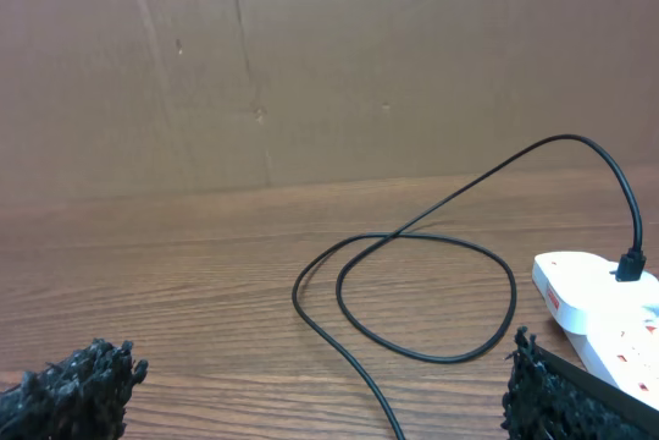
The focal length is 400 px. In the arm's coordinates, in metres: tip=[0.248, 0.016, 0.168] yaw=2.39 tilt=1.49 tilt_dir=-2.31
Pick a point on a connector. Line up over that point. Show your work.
Connector: at (632, 260)
Going straight down, the gripper lands: below the image
Offset right in the image: about 0.201 m
Offset up in the image: about 0.157 m
Image right, in the arm's axes = (cos(yaw), sin(yaw)) = (cos(2.39), sin(2.39)) = (-0.731, 0.683)
Image up, in the arm's axes = (-sin(yaw), cos(yaw)) = (-0.683, -0.731)
Move = offset right * image right + offset up * image up = 0.201 * (-0.731, 0.683) + 0.157 * (-0.683, -0.731) = (-0.254, 0.023) m
New position = tip + move = (0.248, 0.016) + (-0.254, 0.023) = (-0.006, 0.039) m
Distance to move = sqrt((-0.254)^2 + 0.023^2) = 0.255 m
Already lined up (within 0.02 m)? 0.255 >= 0.02, so no
